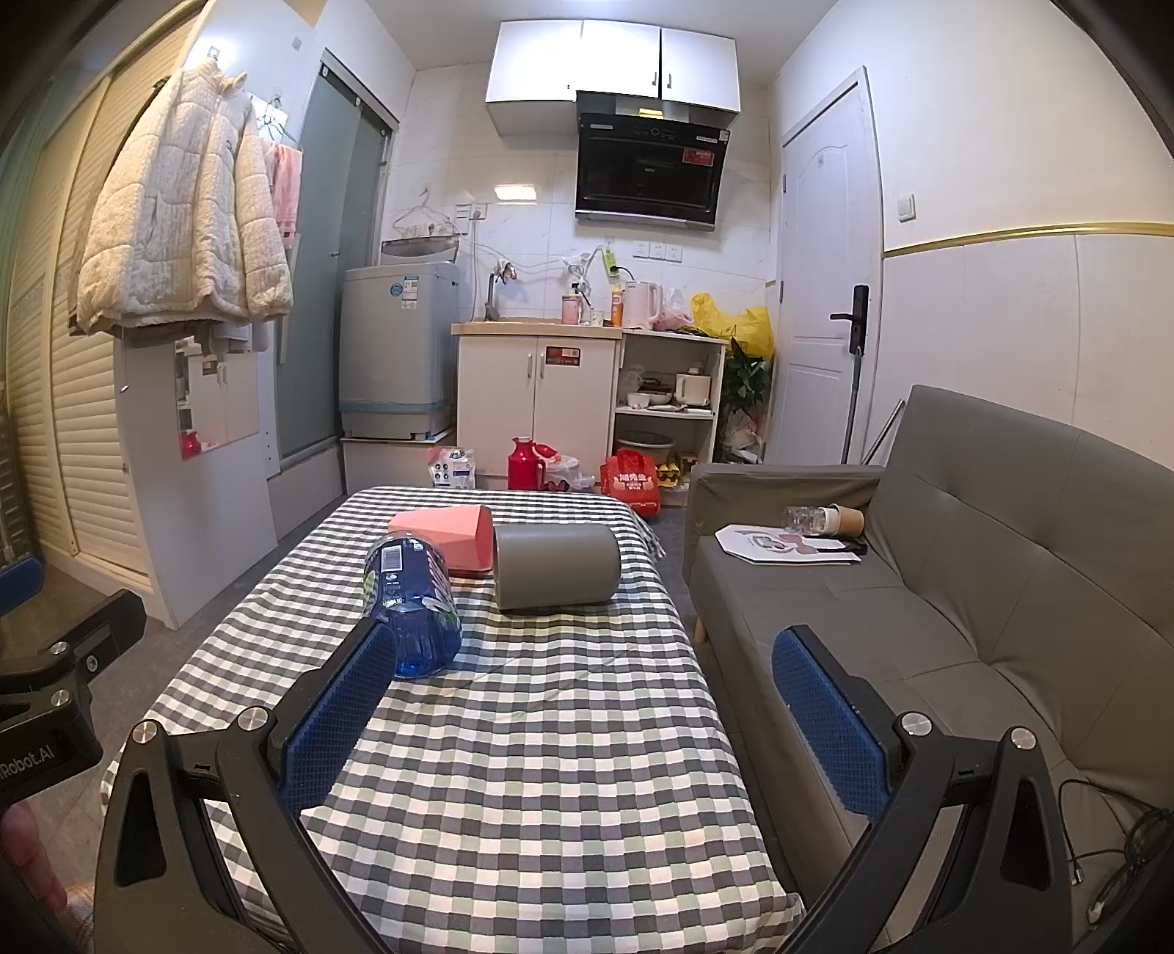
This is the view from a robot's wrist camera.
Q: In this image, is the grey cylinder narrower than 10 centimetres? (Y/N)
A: Y
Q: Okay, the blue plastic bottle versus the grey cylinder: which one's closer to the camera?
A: That's the blue plastic bottle.
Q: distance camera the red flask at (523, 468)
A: Somewhere near 167.7 centimetres.
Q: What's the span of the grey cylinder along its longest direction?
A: 10.2 centimetres, roughly.
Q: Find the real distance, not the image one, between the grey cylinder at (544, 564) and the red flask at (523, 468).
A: ~134.7 centimetres
